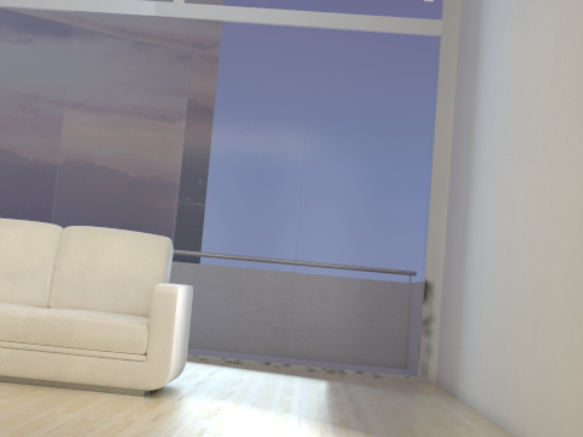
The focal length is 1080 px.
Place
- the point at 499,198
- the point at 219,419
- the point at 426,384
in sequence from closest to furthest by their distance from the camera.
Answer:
the point at 219,419 → the point at 499,198 → the point at 426,384

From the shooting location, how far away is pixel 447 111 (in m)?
8.62

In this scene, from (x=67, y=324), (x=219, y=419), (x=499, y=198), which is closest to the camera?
(x=219, y=419)

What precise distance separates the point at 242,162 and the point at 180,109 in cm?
66

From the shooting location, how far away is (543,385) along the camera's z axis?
4.76 metres

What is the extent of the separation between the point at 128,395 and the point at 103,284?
806 mm

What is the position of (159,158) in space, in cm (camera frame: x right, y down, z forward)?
(-107, -49, 865)

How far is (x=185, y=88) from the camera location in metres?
8.70

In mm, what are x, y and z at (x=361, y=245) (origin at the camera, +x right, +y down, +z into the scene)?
(545, 212, 8589)

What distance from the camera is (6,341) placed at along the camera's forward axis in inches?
213

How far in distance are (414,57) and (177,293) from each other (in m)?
3.98

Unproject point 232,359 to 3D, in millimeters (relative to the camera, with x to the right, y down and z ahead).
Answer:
(-466, 1106, 8502)

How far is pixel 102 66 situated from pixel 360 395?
3626mm

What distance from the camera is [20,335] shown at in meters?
5.40

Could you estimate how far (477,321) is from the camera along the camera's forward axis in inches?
262

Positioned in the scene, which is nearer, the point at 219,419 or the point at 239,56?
the point at 219,419

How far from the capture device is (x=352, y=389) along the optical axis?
7177 millimetres

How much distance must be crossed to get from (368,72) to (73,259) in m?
3.53

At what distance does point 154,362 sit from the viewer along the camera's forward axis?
5387 mm

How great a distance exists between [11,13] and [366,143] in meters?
7.26

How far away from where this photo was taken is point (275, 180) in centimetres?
863

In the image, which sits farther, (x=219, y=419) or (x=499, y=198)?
(x=499, y=198)

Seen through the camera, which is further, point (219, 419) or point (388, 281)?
point (388, 281)
